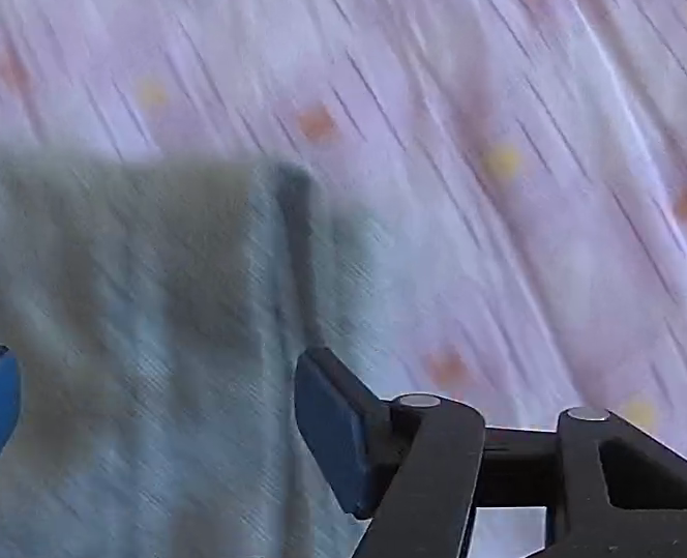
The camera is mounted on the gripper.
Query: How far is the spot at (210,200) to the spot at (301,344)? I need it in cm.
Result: 5.9cm
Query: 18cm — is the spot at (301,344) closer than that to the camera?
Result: No
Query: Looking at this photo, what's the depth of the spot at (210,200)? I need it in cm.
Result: 26.0cm
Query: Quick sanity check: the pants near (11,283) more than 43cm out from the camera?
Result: No
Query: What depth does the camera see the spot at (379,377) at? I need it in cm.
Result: 24.2cm
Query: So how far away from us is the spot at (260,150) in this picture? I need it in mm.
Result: 261mm
